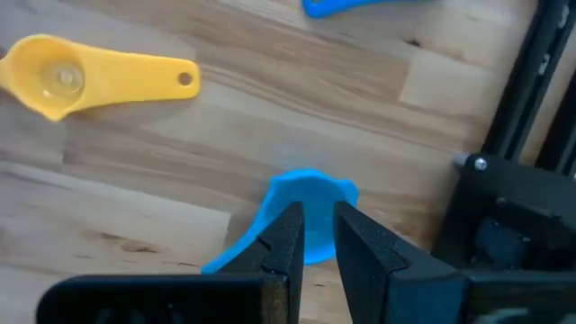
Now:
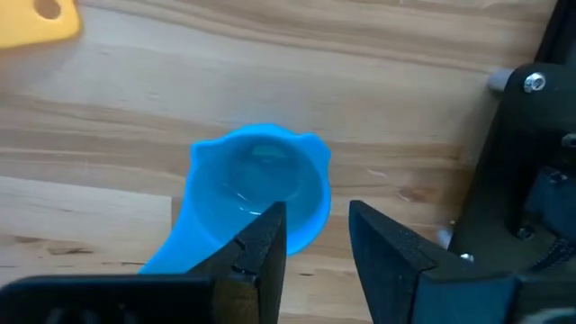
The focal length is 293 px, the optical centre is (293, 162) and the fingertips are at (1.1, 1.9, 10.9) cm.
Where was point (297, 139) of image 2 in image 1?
[340, 183]
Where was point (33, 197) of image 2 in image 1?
[125, 203]
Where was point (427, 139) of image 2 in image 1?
[414, 193]
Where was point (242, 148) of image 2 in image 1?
[301, 184]
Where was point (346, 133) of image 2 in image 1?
[362, 182]
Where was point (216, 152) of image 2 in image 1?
[285, 185]
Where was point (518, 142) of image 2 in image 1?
[471, 200]
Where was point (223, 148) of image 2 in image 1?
[289, 183]
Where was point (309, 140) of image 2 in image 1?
[347, 184]
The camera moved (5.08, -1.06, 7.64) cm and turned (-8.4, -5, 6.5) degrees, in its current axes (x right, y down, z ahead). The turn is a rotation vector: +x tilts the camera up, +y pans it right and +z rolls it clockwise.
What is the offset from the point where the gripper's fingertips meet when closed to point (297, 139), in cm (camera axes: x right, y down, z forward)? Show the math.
Same point in image 1: (340, 183)
Lens distortion: small
Corrected for the turn = (340, 183) rotated by (8.4, 5, -6.5) degrees = (366, 133)
Disparity in x = 366 - 297 = 69 px
Pixels from centre = 366 - 293 = 73 px
Depth = (focal length * move right - pixels from centre * move ahead) / disparity = (293 * 5.08 - 73 * 7.64) / 69 = (1488.44 - 557.72) / 69 = 930.72 / 69 = 13.5 cm
Right of the camera = (x - centre x) * depth / focal length = (297 - 293) * 13.5 / 293 = 0.2 cm
Down from the camera = (y - centre y) * depth / focal length = (139 - 162) * 13.5 / 293 = -1.1 cm
Offset = (right, down, depth) - fingertips = (0.2, -1.1, 13.5) - (1.1, 1.9, 10.9) = (-0.9, -3.0, 2.6) cm
Would the fingertips close on that exact spot? no
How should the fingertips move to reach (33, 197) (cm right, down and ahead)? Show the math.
Same point in image 1: (125, 203)
Lens distortion: small
Corrected for the turn = (125, 203) rotated by (8.4, 5, -6.5) degrees = (162, 175)
Disparity in x = 162 - 33 = 129 px
Pixels from centre = 162 - 293 = -131 px
Depth = (focal length * move right - pixels from centre * move ahead) / disparity = (293 * 5.08 - (-131) * 7.64) / 129 = (1488.44 - (-1000.84)) / 129 = 2489.28 / 129 = 19.3 cm
Right of the camera ~ -17.4 cm
Down from the camera ~ 2.4 cm
Offset = (right, down, depth) - fingertips = (-17.4, 2.4, 19.3) - (1.1, 1.9, 10.9) = (-18.5, 0.5, 8.4) cm
Would the fingertips close on that exact spot? no
